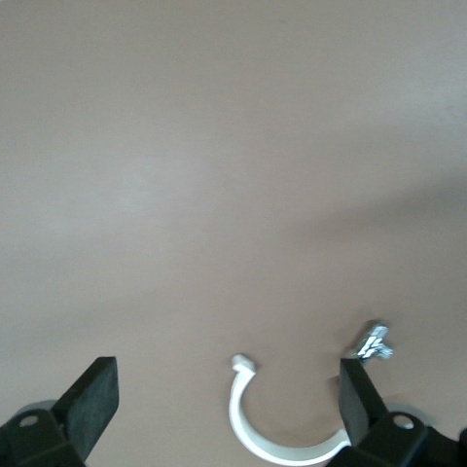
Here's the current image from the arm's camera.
The lateral move that lines the hand up with the clip seen at x=266, y=448 is 28 mm to the right.
In gripper coordinates, the vertical delta from the gripper's pointing axis to the clip seen at x=266, y=448 is 248 mm down.
The forward distance from the fingertips along the gripper's pointing direction to the clip seen at x=266, y=448 is 317 mm.
